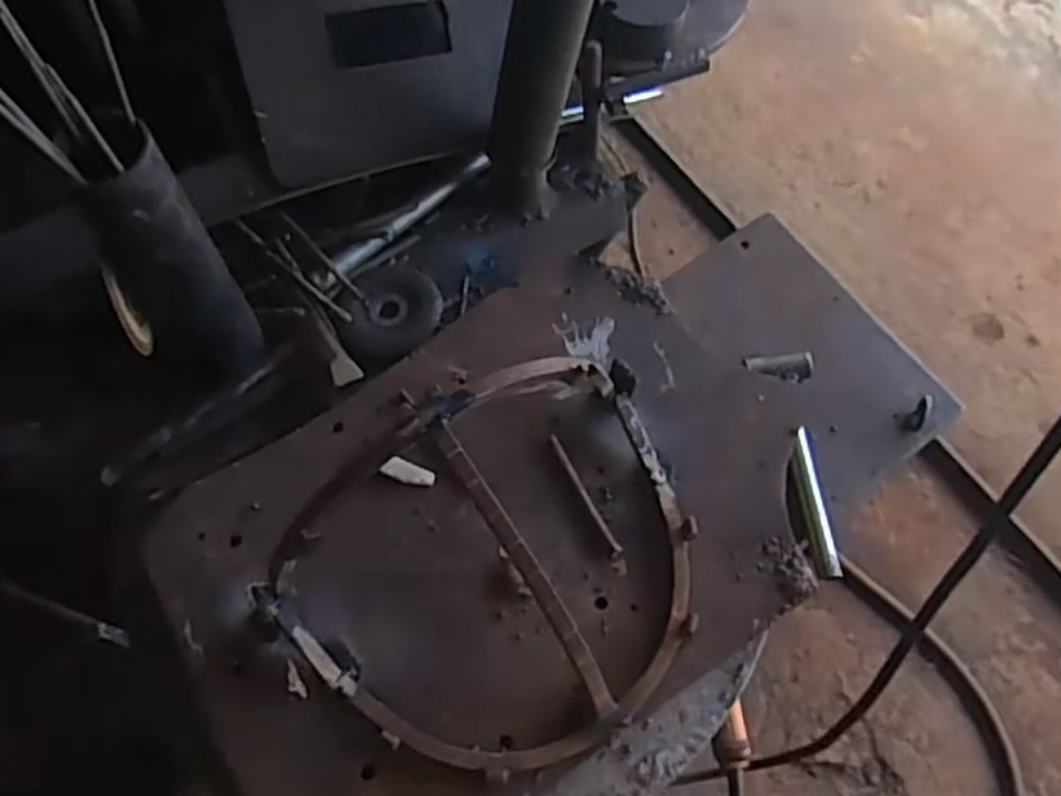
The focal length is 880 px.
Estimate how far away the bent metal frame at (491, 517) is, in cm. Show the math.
Edge pixels: (629, 394), (332, 693)
Physical span ≈ 23.4 cm
Span in the image = √((629 - 332)² + (693 - 394)²) = 421 px
Distance = focal length · physical span / span in the image = 880 · 23.4 / 421 = 48.9 cm
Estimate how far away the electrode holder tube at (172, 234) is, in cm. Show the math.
Edge pixels: (104, 119), (251, 371)
Physical span ≈ 17.5 cm
Span in the image = √((251 - 104)² + (371 - 119)²) = 292 px
Distance = focal length · physical span / span in the image = 880 · 17.5 / 292 = 52.7 cm
